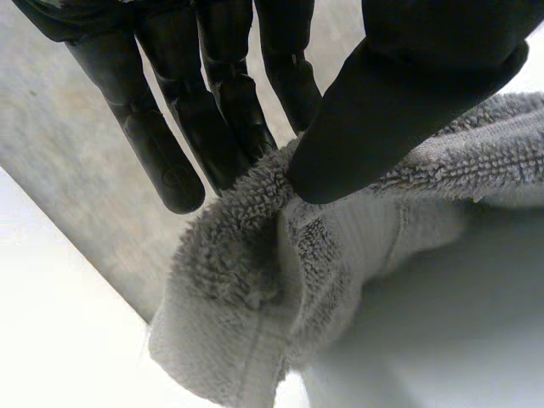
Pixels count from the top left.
Prompt: Okay, how far behind pixel (119, 382) does pixel (14, 54) sit?
Response: 9.0 centimeters.

Prompt: For the log: distance between pixel (119, 382) and pixel (10, 307)?
Response: 18.3 centimeters.

Prompt: How far does pixel (147, 218) sit from pixel (14, 54)?
Response: 36.3 centimeters.

Prompt: Which is further off, pixel (10, 307) or pixel (154, 212)?
Response: Pixel (154, 212).

